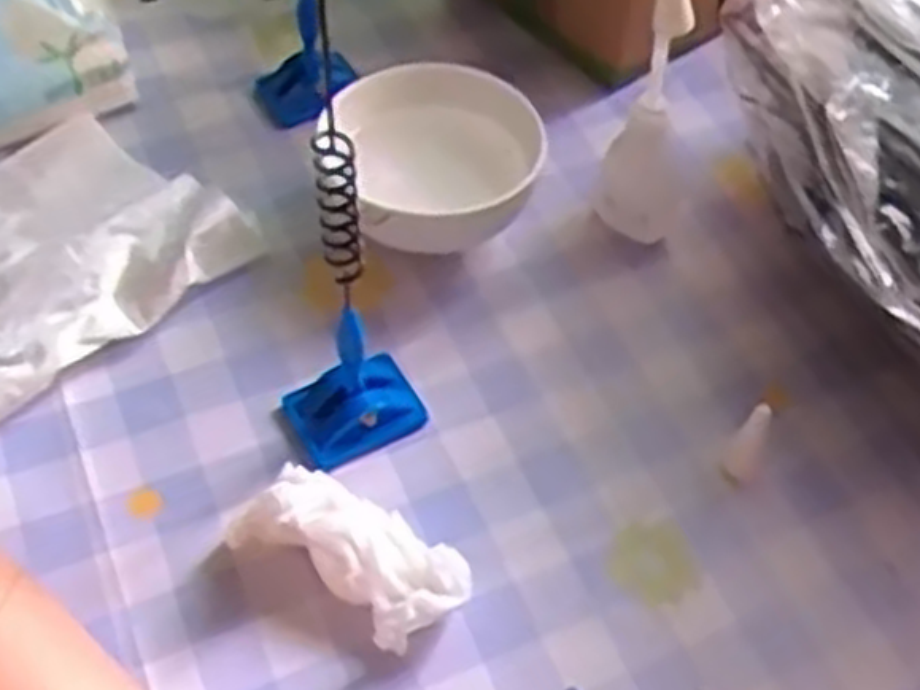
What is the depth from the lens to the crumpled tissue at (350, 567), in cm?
38.6
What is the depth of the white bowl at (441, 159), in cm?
48.7
